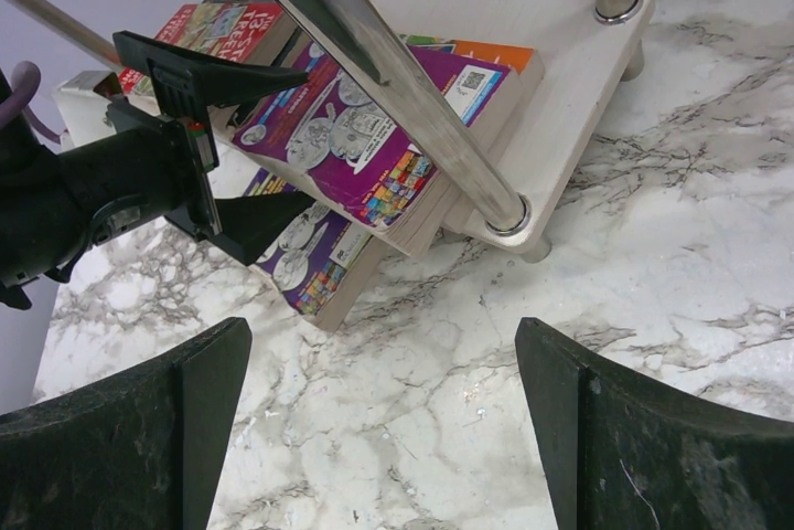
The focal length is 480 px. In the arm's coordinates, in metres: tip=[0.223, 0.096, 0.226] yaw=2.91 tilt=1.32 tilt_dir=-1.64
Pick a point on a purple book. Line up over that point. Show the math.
Purple book: at (321, 129)
Going straight down, the gripper lands at: (558, 401)
Error right in the image ≈ -0.113 m
Error up in the image ≈ 0.186 m
Image right, in the arm's axes = (cos(yaw), sin(yaw)) = (cos(2.91), sin(2.91)) = (-0.973, 0.230)
Image up, in the arm's axes = (-sin(yaw), cos(yaw)) = (-0.230, -0.973)
Move = error right * image right + error up * image up = -0.113 * (-0.973, 0.230) + 0.186 * (-0.230, -0.973) = (0.067, -0.207) m
Target = tip + move = (0.223, 0.096) + (0.067, -0.207) = (0.290, -0.111) m
Distance to move = sqrt(0.067^2 + (-0.207)^2) = 0.218 m
Lined up before the move (within 0.02 m)? 0.218 >= 0.02, so no
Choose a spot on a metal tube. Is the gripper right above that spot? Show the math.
Metal tube: at (344, 24)
Going straight down, the gripper lands at: (558, 401)
Error right in the image ≈ 0.003 m
Error up in the image ≈ 0.099 m
Image right, in the arm's axes = (cos(yaw), sin(yaw)) = (cos(2.91), sin(2.91)) = (-0.973, 0.230)
Image up, in the arm's axes = (-sin(yaw), cos(yaw)) = (-0.230, -0.973)
Move = error right * image right + error up * image up = 0.003 * (-0.973, 0.230) + 0.099 * (-0.230, -0.973) = (-0.026, -0.096) m
Target = tip + move = (0.223, 0.096) + (-0.026, -0.096) = (0.197, 0.000) m
Distance to move = sqrt((-0.026)^2 + (-0.096)^2) = 0.099 m
Lined up (within 0.02 m)? 0.099 >= 0.02, so no
